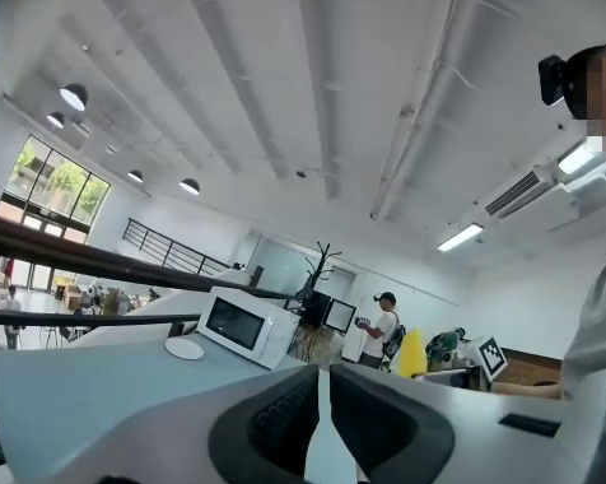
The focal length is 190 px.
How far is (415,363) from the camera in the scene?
0.208 metres

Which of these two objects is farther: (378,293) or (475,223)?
(378,293)

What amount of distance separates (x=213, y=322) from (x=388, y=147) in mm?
3206

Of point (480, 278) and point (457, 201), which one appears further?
point (480, 278)

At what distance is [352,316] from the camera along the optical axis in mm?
2788

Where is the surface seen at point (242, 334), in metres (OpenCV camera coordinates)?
(-0.287, 0.418, 0.807)

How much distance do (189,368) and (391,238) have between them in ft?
15.077

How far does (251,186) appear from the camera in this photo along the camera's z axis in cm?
556.2

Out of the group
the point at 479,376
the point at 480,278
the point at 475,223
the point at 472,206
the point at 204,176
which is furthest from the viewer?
the point at 204,176

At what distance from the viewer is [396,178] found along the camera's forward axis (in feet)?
9.460

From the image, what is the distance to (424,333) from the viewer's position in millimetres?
3524

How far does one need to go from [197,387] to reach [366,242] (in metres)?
4.425

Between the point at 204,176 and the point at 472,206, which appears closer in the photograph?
the point at 472,206

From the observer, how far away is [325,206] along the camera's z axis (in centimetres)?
493.6

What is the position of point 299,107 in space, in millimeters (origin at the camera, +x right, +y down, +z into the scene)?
(-84, -2188, 2890)

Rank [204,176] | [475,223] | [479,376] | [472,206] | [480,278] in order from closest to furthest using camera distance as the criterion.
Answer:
[479,376], [475,223], [472,206], [480,278], [204,176]

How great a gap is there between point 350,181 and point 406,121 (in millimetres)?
1991

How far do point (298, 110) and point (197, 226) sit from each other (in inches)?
171.47

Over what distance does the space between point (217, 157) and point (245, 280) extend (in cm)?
344.1

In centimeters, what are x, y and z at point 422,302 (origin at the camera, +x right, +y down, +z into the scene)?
(272.0, 132.7, 374.8)

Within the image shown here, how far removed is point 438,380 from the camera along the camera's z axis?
0.586ft

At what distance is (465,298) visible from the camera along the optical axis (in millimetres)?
3507

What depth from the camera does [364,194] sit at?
4178 mm
